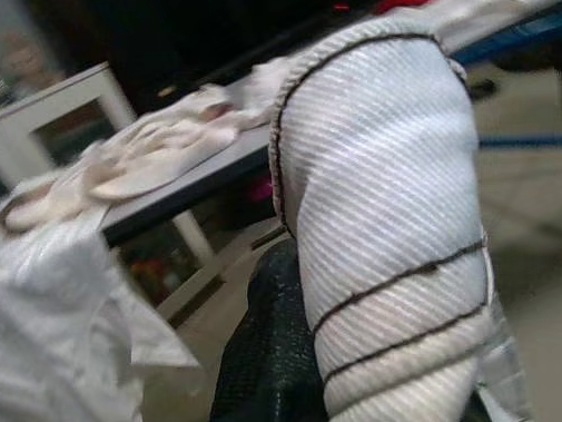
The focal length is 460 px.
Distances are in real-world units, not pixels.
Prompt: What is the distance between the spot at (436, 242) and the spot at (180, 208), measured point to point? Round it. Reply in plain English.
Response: The distance is about 48 cm.

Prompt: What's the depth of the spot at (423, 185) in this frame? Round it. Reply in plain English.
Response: About 5 cm.

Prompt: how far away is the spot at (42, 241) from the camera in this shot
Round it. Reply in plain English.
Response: Estimated at 51 cm.

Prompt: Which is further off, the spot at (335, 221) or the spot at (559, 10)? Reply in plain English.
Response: Farther: the spot at (559, 10)

